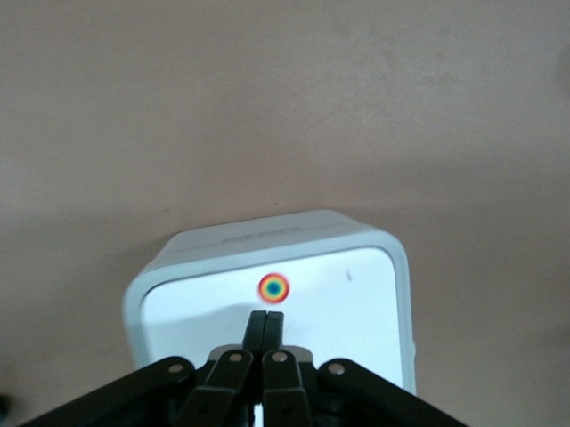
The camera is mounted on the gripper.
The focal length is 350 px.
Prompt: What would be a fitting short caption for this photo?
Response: Gripper over a white boxy object

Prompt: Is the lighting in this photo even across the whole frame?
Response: No, the background is dim and shadowy in places while the white surface looks very bright.

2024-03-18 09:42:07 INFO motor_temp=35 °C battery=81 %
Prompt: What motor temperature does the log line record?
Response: The log line records a motor temperature of 35 °C.

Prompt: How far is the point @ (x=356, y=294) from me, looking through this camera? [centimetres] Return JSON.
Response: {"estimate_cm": 17.7}

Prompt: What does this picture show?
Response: A black gripper is in front of a white, rounded-corner boxy object marked with a small rainbow-ringed circle, against a plain beige-brown surface.

